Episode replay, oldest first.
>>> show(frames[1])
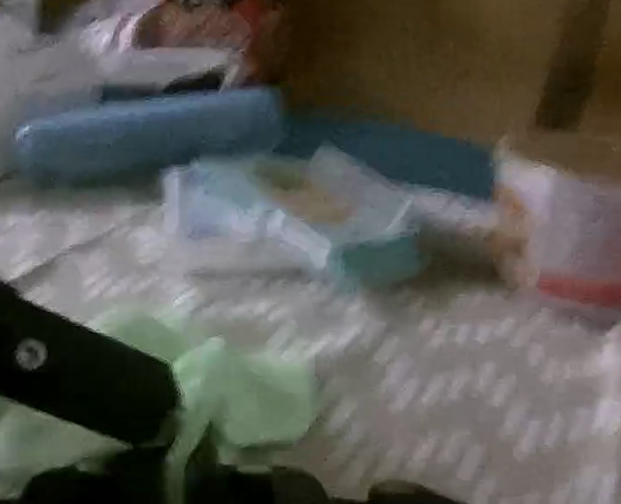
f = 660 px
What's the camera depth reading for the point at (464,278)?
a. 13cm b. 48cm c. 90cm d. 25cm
d
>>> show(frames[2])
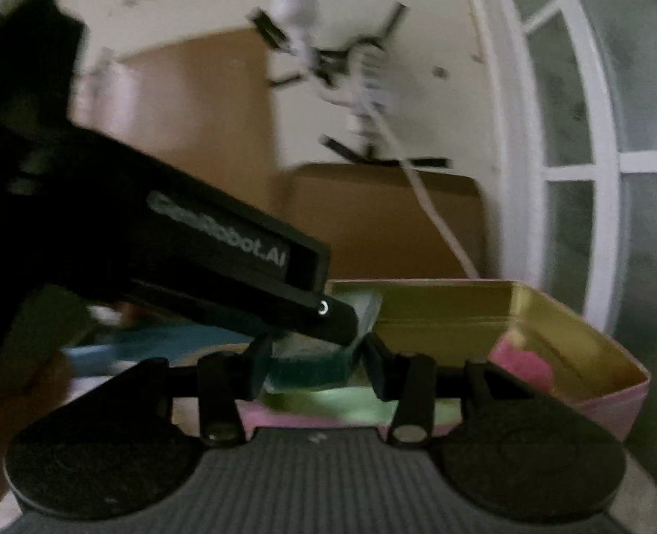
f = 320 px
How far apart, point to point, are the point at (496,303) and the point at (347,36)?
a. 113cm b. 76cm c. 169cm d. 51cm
d
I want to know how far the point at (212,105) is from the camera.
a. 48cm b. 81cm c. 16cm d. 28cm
a
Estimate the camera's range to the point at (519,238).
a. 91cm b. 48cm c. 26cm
b
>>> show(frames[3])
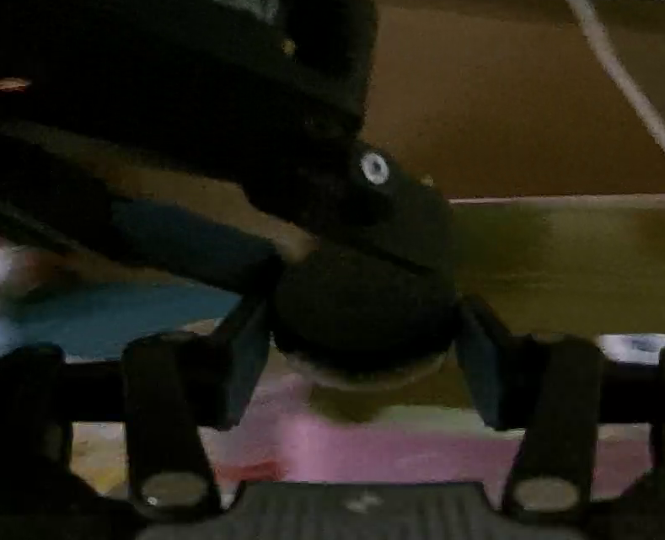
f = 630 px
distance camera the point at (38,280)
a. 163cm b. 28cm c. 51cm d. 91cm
c
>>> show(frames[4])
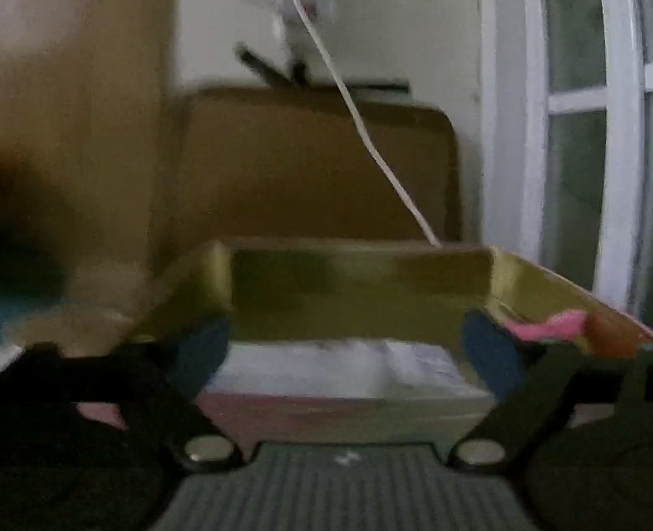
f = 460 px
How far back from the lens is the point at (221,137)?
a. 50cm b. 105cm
a
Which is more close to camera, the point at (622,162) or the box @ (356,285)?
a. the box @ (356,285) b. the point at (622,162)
b
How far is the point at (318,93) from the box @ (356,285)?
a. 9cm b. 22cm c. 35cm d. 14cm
b
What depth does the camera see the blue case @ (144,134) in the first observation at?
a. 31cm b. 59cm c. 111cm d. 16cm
a
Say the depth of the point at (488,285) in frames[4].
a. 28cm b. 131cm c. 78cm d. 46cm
d
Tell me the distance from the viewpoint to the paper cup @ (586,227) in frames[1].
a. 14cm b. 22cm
b
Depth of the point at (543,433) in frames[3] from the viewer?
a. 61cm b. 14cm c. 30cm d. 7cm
d
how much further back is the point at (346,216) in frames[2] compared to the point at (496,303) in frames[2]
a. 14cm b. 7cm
b
